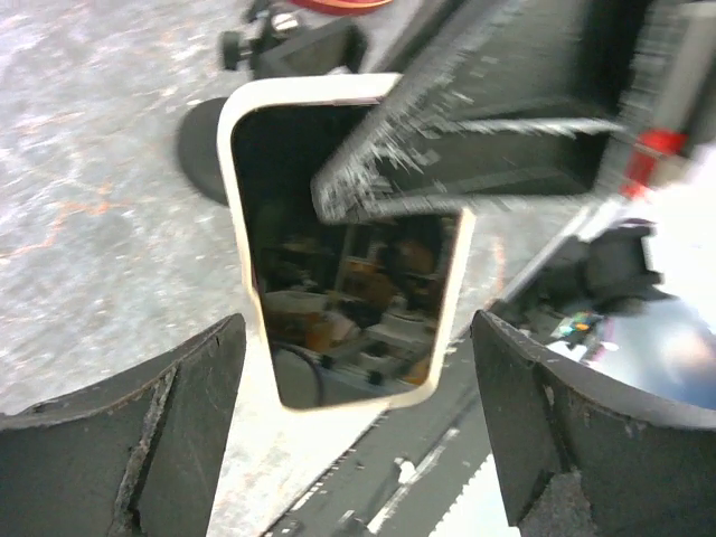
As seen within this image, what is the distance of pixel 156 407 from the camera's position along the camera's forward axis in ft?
0.284

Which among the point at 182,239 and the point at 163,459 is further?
the point at 182,239

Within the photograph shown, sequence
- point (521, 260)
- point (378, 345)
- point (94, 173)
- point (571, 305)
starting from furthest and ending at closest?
1. point (521, 260)
2. point (571, 305)
3. point (94, 173)
4. point (378, 345)

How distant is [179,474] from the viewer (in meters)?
0.097

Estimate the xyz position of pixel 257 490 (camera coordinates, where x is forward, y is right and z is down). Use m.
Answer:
(0.361, -0.088, 0.183)

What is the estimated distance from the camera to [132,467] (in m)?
0.078

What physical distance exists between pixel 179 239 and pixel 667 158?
0.365 m

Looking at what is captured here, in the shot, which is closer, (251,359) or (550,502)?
(550,502)

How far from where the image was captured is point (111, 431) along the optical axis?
0.235 ft

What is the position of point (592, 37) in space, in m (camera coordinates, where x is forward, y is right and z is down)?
(0.106, 0.056, -0.057)

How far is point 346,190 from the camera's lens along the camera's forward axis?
0.122 metres

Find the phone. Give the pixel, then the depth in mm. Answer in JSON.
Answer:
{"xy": [336, 291], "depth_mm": 160}

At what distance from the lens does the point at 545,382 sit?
92mm

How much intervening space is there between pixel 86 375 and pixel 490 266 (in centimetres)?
42.3

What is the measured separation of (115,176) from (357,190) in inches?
13.24

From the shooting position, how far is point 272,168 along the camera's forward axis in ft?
0.407

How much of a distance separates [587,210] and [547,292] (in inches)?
7.51

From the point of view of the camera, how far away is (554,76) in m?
0.110
